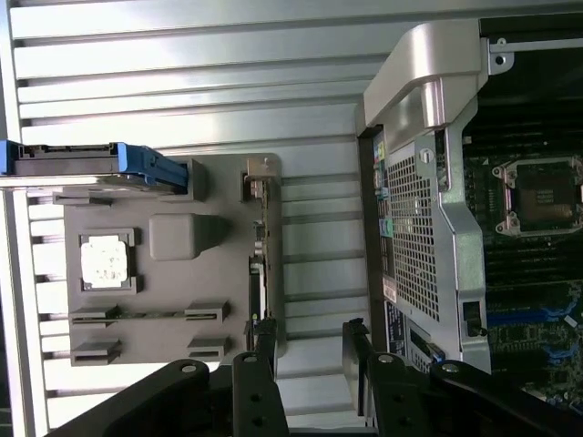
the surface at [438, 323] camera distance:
22.8 centimetres.
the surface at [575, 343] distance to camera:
35.3 centimetres.
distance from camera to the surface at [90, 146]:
20.8 centimetres.
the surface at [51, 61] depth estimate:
36.5 centimetres.
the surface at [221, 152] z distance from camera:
36.7 centimetres.
